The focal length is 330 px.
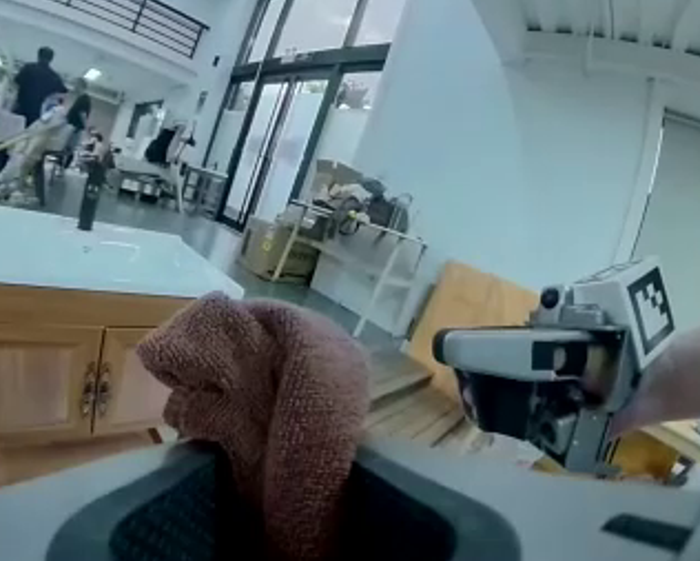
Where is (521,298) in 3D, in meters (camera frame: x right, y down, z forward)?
(1.199, 0.126, 2.307)

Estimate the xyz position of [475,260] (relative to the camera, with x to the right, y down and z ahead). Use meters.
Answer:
(0.952, -0.146, 2.556)

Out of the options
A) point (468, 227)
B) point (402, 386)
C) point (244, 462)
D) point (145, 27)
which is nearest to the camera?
point (244, 462)

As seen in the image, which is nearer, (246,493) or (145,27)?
(246,493)

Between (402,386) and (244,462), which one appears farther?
(402,386)

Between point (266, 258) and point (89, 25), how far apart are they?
517.4 cm

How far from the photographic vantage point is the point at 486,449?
68.12 inches

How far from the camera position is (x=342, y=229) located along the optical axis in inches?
93.94

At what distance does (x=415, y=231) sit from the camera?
232.5cm

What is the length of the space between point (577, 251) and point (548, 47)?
1.534 metres

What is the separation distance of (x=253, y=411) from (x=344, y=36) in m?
4.697

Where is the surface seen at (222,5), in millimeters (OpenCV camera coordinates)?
(-2073, -5045, 4718)

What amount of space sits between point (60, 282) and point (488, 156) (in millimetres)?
2796

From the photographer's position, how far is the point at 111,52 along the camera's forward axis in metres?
3.923

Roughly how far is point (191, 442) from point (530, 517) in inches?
3.03

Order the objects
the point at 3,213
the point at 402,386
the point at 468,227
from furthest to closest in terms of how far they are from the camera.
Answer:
1. the point at 468,227
2. the point at 402,386
3. the point at 3,213

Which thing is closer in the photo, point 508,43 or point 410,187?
point 508,43

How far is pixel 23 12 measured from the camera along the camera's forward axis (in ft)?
8.754

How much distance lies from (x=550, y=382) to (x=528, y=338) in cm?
5.3

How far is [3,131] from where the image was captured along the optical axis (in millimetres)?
1659

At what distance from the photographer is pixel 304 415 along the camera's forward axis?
3.13 inches

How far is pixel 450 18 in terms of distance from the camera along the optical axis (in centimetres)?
267.8

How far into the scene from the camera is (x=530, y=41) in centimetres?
221.4
